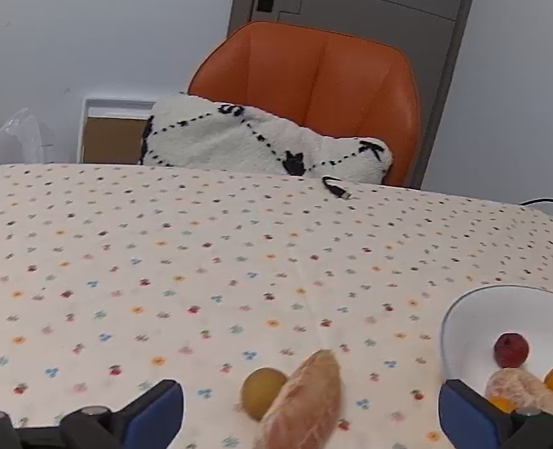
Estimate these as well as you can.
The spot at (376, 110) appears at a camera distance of eighty-nine centimetres.
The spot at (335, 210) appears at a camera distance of forty-seven centimetres.
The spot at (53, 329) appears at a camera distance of twenty-six centimetres.
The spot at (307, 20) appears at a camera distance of one hundred fifty-five centimetres.
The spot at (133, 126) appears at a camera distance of one hundred fifty-two centimetres.
